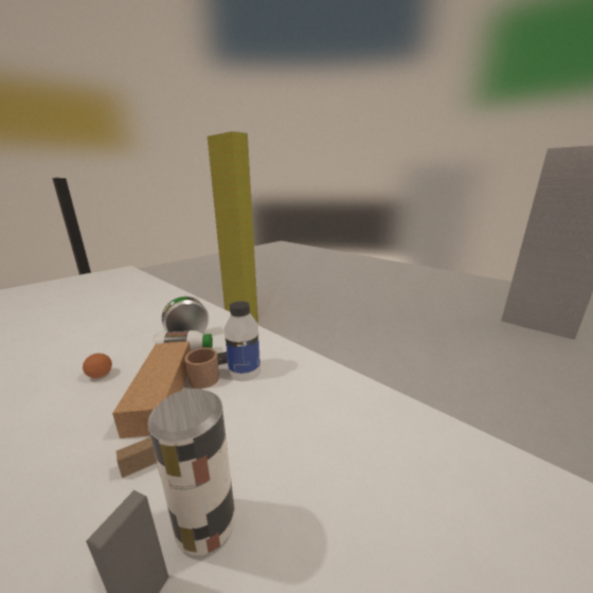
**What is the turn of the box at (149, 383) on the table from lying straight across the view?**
83°.

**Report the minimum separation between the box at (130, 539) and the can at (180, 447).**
0.016 metres.

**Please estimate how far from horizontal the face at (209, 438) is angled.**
90°.

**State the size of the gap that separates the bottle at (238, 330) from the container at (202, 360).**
0.014 metres.

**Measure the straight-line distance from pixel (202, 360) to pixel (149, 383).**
0.096 metres.

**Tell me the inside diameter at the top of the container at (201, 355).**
0.041 metres.

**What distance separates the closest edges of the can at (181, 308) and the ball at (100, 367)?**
0.098 metres.

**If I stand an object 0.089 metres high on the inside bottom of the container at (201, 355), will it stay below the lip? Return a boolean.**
False

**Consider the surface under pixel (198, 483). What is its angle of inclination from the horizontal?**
90°.

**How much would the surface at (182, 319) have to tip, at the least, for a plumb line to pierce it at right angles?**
90°.

